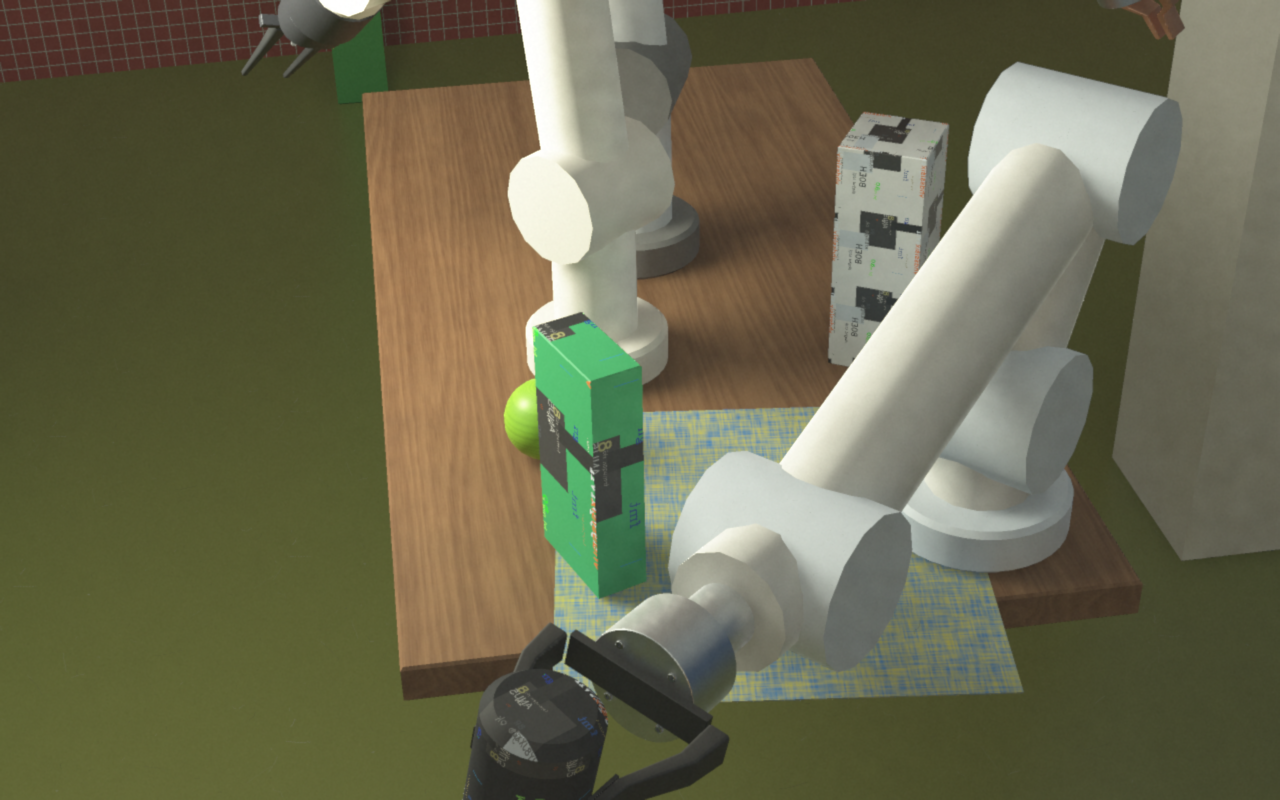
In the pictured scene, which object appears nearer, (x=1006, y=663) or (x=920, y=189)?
(x=1006, y=663)

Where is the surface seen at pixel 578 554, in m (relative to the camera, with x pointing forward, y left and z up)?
(1.209, 0.042, -0.105)

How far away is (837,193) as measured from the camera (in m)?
1.36

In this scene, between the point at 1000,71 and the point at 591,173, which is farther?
the point at 1000,71

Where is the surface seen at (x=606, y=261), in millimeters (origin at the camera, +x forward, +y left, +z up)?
(1373, 26, 107)

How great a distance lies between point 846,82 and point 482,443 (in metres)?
2.89

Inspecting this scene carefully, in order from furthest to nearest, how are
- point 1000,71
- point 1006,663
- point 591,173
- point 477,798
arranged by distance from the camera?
point 1000,71
point 591,173
point 1006,663
point 477,798

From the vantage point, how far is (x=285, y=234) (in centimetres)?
350.2

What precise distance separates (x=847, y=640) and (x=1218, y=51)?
154.5cm

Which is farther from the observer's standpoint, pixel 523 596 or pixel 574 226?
pixel 574 226

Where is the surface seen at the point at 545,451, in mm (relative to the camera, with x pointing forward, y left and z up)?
(1208, 64, -35)

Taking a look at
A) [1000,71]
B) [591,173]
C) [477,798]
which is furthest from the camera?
[1000,71]

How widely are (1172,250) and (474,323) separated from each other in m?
1.34

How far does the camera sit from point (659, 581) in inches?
47.83

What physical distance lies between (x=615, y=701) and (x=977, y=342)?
32.5 cm

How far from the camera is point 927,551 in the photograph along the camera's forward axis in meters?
1.22

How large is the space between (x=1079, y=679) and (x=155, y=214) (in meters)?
2.11

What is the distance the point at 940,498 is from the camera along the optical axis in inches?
48.42

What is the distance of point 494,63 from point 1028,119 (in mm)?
3167

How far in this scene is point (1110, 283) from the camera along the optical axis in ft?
10.75

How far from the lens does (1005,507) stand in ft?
4.00

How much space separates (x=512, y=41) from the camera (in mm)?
4331

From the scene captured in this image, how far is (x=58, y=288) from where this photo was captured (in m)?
3.33
